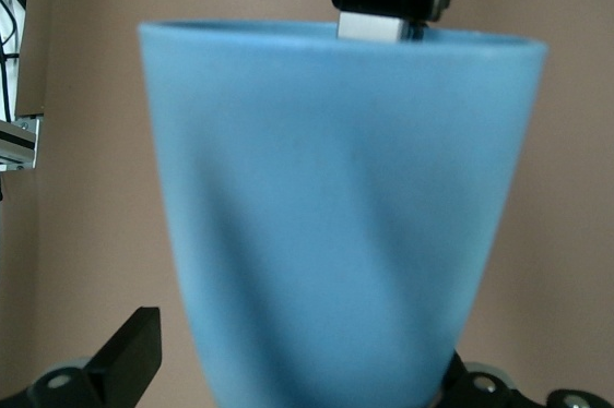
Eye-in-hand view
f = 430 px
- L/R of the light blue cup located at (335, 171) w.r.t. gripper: right
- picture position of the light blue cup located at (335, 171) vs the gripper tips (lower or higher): higher
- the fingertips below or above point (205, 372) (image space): above
